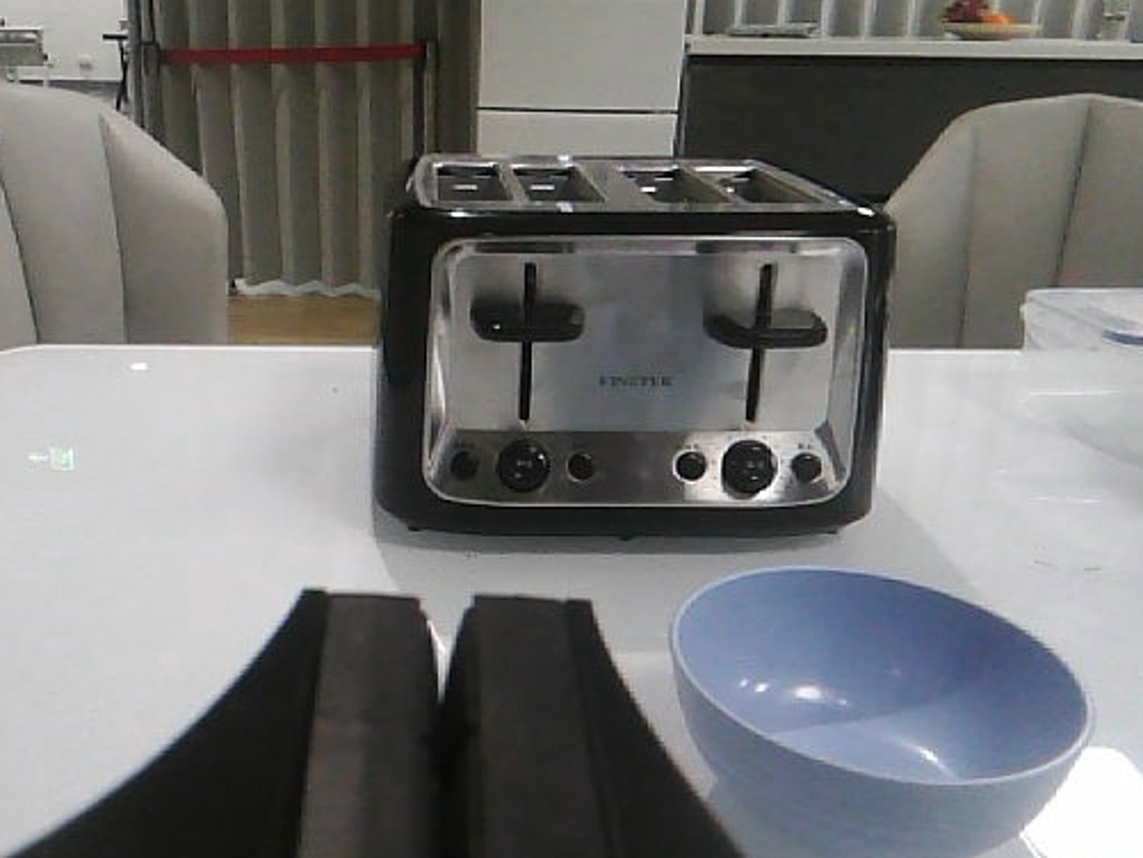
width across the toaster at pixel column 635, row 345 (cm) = 25
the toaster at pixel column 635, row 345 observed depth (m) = 0.55
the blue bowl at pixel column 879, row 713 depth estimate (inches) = 17
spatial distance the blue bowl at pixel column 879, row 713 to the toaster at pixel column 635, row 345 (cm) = 20
